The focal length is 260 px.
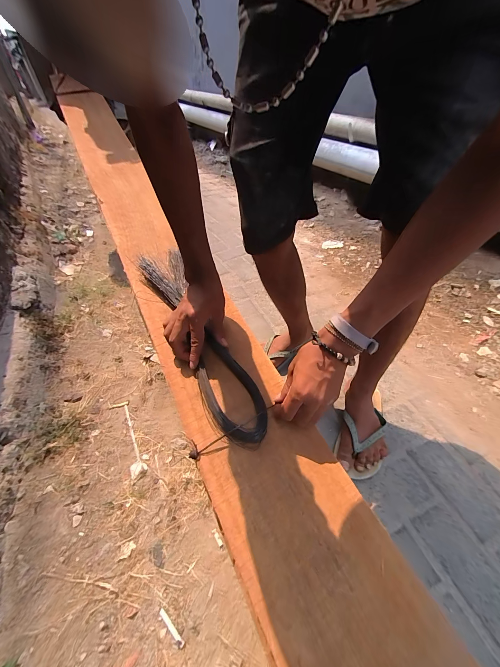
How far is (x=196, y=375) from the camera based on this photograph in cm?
43.0

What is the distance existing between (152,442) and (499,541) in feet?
2.572

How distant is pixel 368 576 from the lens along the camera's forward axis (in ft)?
0.961

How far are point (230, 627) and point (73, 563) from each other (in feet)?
1.038

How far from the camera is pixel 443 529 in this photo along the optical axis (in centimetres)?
53.5

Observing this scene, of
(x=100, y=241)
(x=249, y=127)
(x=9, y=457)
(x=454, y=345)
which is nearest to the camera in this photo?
(x=249, y=127)

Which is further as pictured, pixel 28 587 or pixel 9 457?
pixel 9 457

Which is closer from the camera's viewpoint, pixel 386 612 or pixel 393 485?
pixel 386 612

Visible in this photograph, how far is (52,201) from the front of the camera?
6.517ft

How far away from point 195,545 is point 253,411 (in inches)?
13.95

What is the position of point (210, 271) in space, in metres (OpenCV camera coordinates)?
(-0.069, -0.107, 0.445)

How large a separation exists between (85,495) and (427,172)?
0.870 metres

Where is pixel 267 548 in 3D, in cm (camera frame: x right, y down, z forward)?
(2.1, 25.7, 30.9)

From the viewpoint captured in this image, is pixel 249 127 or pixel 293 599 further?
pixel 249 127

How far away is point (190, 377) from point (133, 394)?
434 millimetres

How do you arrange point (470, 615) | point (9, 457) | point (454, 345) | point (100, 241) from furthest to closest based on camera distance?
point (100, 241), point (454, 345), point (9, 457), point (470, 615)

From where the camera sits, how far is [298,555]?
0.306 metres

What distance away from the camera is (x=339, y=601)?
28.2 centimetres

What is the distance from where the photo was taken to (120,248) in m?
0.622

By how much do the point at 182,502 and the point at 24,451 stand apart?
1.345ft

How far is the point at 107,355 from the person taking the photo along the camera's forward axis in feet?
2.925

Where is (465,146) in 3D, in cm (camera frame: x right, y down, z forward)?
(27.3, -23.8, 32.9)

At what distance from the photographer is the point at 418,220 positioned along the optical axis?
0.294 meters
